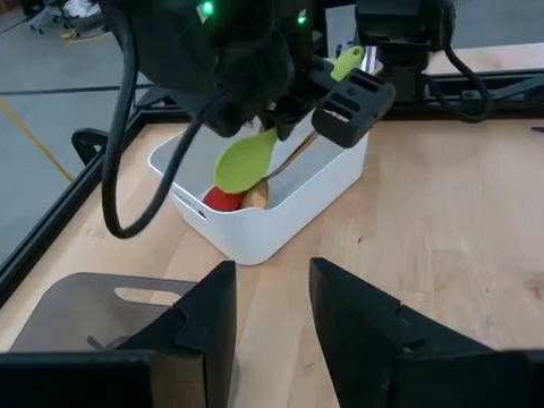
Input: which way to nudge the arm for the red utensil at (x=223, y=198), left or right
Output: left
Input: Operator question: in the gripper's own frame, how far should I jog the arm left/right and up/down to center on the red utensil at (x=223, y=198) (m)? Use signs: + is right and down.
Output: (-0.023, 0.060)
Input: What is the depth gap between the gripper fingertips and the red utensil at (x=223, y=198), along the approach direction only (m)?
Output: 0.248
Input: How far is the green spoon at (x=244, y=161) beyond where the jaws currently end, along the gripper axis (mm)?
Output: 228
